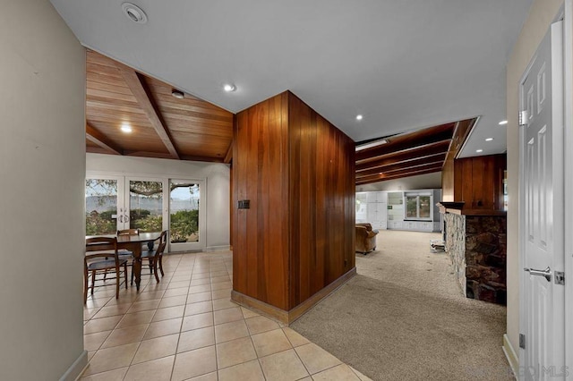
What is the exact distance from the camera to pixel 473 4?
1362mm

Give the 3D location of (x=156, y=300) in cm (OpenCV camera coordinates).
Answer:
(-181, 154, 301)

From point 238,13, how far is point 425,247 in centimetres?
760

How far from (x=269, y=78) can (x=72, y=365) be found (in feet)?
9.37

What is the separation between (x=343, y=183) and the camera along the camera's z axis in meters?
3.76

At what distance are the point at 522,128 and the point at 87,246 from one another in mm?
4822

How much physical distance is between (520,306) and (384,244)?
5943 millimetres

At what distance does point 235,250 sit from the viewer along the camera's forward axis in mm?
2955

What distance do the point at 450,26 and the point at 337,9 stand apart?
84 centimetres

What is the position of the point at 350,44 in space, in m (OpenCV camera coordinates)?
(0.50, -1.15, 1.70)

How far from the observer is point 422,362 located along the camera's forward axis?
182 centimetres

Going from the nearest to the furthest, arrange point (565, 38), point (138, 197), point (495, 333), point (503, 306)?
point (565, 38) < point (495, 333) < point (503, 306) < point (138, 197)

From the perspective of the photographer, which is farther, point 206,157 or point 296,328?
point 206,157

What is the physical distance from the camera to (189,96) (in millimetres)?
2852

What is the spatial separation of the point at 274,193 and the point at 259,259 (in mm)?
856

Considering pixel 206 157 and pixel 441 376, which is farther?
pixel 206 157

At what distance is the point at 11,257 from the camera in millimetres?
1102

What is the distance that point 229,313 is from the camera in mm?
2645

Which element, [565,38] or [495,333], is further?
[495,333]

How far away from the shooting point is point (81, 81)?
5.66 feet

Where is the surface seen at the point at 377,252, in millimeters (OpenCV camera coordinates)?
(2523, 1727, 6000)

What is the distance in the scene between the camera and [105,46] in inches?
67.2

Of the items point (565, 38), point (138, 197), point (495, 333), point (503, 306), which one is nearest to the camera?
point (565, 38)
